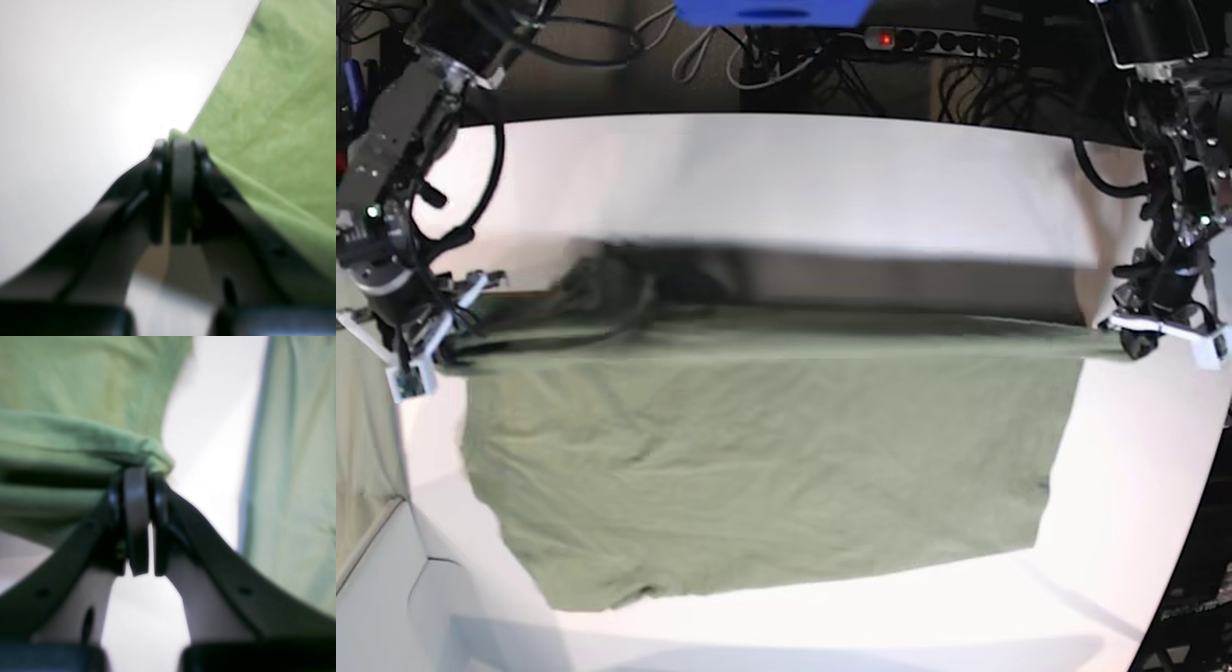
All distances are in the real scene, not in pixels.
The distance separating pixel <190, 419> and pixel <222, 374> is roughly 7.0 cm.
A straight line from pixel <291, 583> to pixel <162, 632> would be 15.7 cm long.
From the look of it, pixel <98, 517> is 8.6 cm from the camera.
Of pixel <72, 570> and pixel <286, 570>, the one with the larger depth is pixel <286, 570>.
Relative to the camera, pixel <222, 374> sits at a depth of 28.6 cm.
